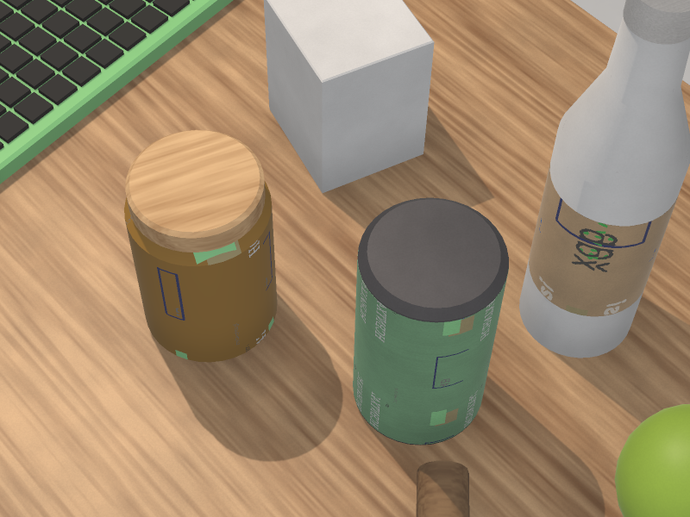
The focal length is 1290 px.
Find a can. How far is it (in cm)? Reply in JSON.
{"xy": [426, 318], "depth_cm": 54.3}
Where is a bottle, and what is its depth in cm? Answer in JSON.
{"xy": [611, 187], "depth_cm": 55.8}
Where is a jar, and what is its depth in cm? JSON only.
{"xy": [203, 244], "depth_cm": 58.1}
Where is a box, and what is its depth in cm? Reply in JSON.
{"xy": [348, 84], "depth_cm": 66.7}
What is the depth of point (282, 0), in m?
0.69
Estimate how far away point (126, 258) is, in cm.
70.4
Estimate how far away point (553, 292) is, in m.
0.64
